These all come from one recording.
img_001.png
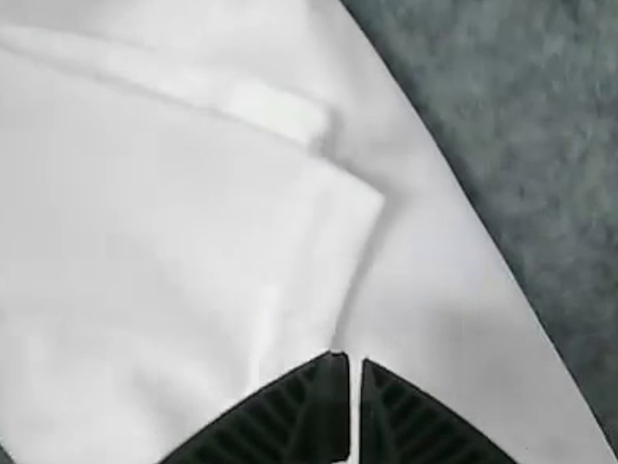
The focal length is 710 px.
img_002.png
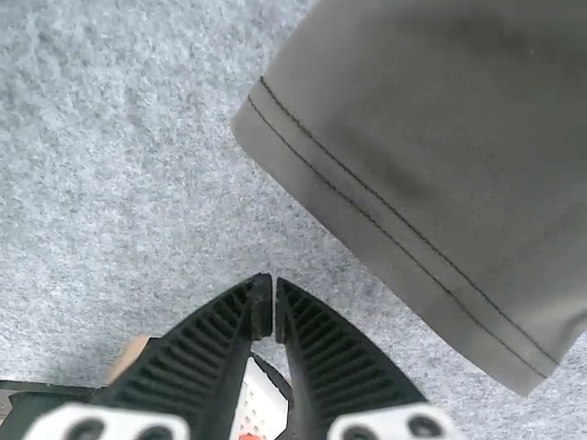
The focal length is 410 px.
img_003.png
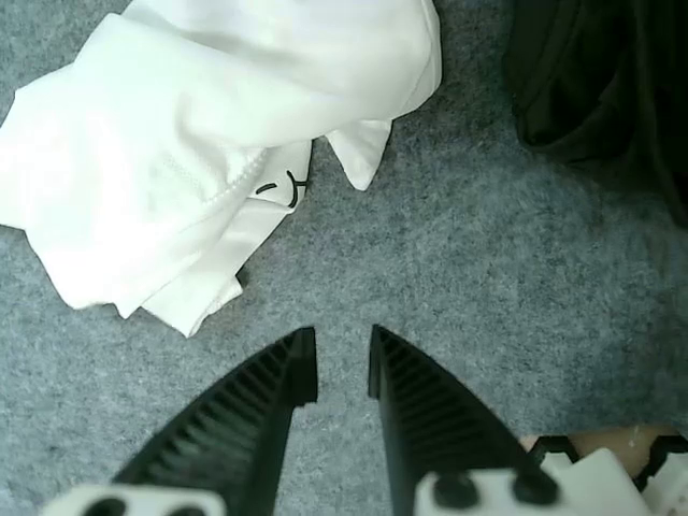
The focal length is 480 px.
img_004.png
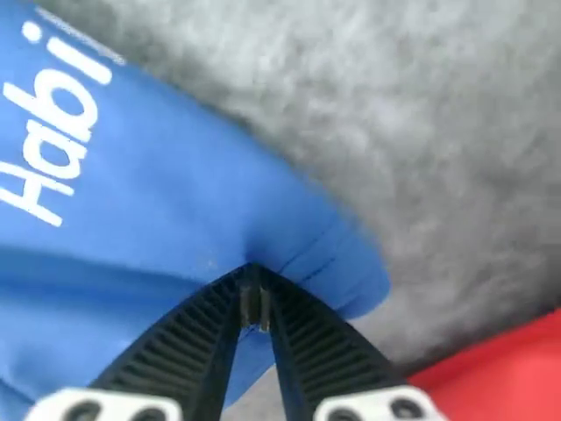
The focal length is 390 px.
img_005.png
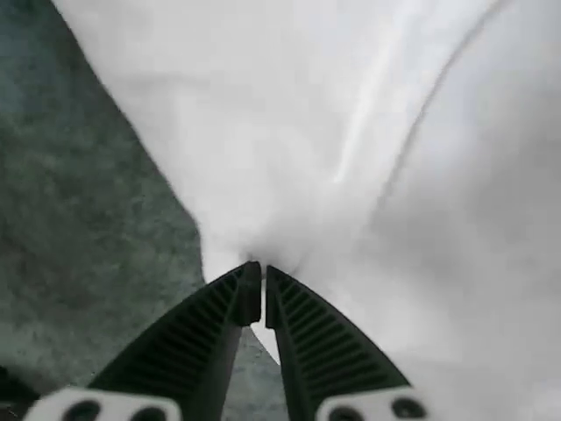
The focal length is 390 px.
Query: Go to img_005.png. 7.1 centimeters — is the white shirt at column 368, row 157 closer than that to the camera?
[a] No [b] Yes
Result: [a]
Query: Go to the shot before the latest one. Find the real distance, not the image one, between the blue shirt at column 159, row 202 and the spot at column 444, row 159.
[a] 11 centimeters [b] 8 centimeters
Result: [b]
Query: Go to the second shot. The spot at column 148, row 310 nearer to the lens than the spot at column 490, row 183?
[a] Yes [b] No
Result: [b]
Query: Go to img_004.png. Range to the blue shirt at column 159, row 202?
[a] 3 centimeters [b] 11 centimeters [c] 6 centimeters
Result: [b]
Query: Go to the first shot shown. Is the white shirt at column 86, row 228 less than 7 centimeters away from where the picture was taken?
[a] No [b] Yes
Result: [a]
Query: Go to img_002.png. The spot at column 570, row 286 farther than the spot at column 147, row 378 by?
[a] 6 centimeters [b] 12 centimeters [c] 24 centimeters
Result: [b]
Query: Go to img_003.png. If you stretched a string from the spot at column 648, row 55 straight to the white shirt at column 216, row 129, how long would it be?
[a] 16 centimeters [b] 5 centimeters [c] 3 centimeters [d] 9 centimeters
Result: [a]
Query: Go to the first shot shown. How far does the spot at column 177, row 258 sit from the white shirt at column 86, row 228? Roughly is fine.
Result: 2 centimeters
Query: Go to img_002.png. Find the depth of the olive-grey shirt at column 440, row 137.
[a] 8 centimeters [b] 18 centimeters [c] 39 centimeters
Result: [b]
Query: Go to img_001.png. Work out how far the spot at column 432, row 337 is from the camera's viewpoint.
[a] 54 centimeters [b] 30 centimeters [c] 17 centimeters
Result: [c]
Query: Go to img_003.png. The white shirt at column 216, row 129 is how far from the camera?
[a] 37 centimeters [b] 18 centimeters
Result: [b]
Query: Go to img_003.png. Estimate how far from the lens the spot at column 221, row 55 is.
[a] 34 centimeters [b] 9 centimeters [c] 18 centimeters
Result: [c]
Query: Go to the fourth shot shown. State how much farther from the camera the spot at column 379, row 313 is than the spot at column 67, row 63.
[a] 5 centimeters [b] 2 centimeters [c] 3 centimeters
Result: [c]
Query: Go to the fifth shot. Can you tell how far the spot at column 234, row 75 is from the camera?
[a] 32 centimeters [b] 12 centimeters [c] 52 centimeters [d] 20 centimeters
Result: [b]
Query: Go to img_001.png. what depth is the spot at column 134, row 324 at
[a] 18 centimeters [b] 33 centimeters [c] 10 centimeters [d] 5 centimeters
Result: [a]
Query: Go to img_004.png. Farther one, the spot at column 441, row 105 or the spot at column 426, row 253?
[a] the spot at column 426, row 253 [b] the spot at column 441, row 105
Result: [a]
